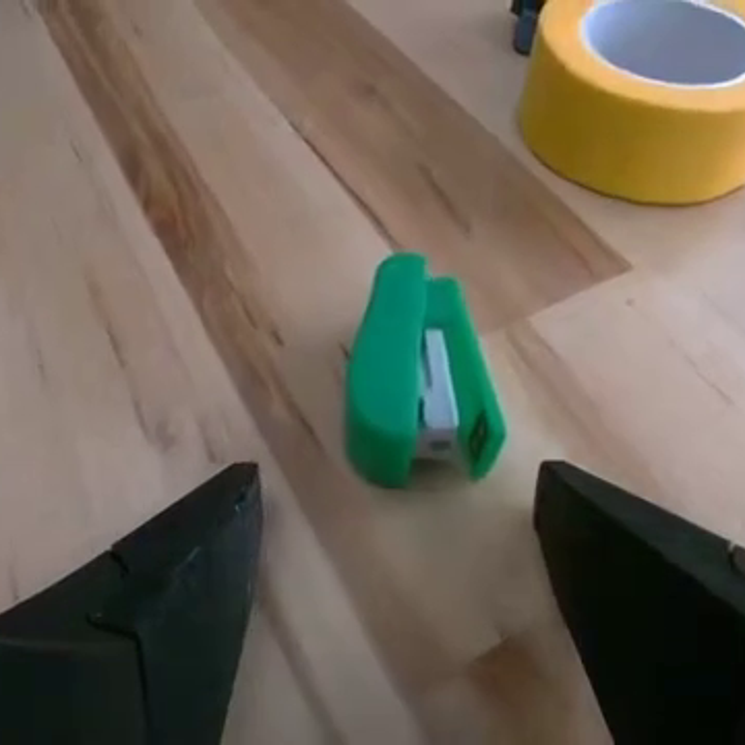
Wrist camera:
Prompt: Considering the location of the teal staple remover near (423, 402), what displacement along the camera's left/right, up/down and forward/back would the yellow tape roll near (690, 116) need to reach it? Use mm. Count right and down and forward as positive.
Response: -59, 58, -32

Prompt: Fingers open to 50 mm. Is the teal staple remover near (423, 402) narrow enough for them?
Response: yes

